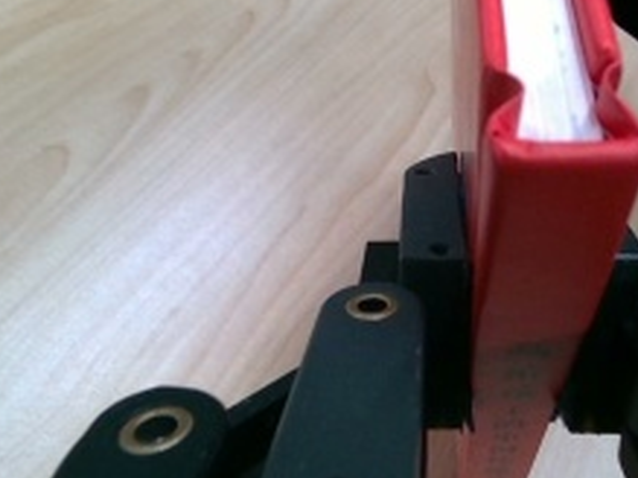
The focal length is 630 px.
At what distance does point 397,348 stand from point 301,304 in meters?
0.215

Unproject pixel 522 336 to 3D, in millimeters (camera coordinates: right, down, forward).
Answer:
(25, 12, 74)

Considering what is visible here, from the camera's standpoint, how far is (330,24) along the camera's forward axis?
0.378 meters

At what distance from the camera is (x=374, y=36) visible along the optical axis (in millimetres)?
384

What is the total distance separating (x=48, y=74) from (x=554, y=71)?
28.9 cm

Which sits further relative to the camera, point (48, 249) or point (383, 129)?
point (383, 129)

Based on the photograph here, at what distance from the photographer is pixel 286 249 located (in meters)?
0.294

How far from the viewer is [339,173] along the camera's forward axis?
1.064 feet

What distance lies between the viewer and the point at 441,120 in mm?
365

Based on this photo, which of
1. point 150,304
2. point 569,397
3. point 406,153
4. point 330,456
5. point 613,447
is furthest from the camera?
point 406,153

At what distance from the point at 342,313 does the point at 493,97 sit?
0.030 metres

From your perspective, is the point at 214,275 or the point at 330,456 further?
the point at 214,275

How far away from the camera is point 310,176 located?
31.8 cm

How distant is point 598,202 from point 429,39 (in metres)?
0.367

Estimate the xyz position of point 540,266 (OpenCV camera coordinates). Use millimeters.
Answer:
(24, 3, 65)

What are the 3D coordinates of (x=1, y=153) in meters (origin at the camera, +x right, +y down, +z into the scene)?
(-0.126, -0.036, 0.279)

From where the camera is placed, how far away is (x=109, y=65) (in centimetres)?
31.7

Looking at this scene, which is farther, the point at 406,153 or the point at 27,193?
the point at 406,153

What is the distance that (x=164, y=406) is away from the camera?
66mm

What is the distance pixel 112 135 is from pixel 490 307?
0.258 metres

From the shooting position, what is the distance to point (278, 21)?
0.366 metres

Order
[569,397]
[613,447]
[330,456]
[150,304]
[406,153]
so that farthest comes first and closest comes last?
[406,153] → [613,447] → [150,304] → [569,397] → [330,456]

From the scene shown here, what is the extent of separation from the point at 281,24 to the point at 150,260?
16.7cm
